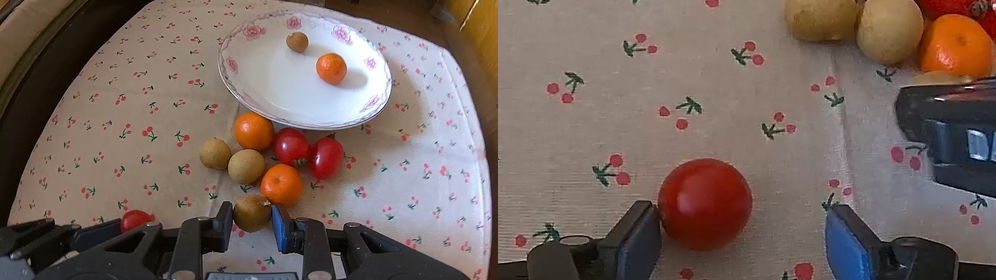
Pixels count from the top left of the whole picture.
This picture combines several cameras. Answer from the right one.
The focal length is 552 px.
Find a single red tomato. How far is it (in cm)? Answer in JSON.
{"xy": [706, 204], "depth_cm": 15.4}
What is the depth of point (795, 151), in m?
0.194
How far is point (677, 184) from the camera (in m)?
0.156
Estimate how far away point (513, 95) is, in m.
0.178
